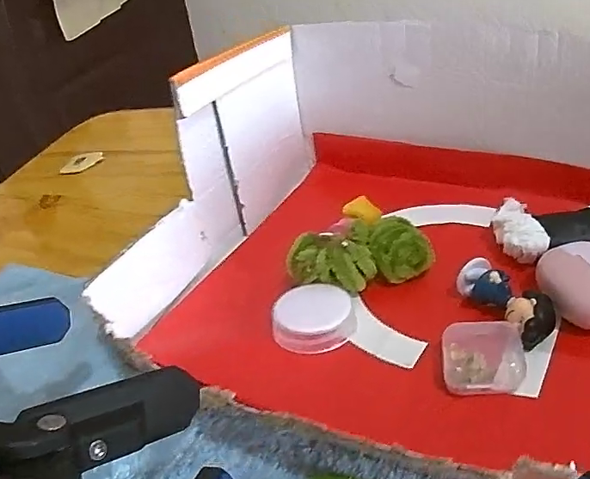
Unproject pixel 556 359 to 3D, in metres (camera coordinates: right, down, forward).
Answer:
(0.111, 0.049, 0.203)

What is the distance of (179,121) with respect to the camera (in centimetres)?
27.3

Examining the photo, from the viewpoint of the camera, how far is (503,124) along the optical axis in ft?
0.97

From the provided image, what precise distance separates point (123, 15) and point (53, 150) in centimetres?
102.7

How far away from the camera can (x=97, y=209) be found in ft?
1.42

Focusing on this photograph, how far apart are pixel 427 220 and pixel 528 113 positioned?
0.290 feet

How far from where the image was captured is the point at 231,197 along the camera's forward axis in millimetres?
325

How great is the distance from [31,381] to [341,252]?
187mm

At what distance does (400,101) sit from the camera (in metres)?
0.33

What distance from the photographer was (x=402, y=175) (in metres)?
0.35

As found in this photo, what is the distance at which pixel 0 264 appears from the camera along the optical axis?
16.02 inches

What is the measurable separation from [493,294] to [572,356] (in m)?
0.05

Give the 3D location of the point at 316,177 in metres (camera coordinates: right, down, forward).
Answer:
(0.014, -0.043, 0.372)

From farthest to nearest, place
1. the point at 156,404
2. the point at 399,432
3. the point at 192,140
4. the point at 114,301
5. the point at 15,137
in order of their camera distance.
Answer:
1. the point at 15,137
2. the point at 192,140
3. the point at 114,301
4. the point at 399,432
5. the point at 156,404

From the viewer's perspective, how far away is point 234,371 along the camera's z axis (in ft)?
0.77

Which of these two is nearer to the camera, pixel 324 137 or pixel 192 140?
pixel 192 140

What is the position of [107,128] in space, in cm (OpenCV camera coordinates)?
(-22.5, -13.7, 60.0)

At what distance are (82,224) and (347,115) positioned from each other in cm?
22.9

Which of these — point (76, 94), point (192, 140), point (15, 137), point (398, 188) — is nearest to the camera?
point (192, 140)

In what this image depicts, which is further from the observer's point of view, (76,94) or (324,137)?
(76,94)

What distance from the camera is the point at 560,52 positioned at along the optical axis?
25.4cm

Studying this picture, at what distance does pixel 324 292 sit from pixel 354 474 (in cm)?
9.2
